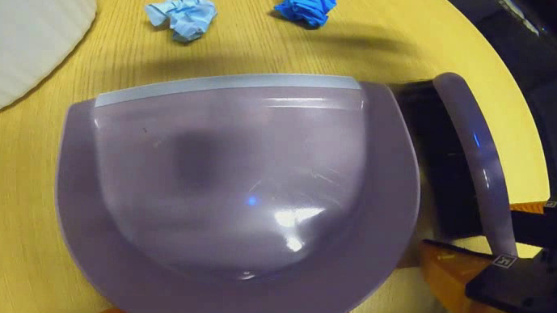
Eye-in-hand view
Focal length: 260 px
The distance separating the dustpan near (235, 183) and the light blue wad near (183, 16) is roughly 6 inches.
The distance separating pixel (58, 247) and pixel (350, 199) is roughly 8 inches.
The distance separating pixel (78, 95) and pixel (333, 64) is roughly 8 inches.
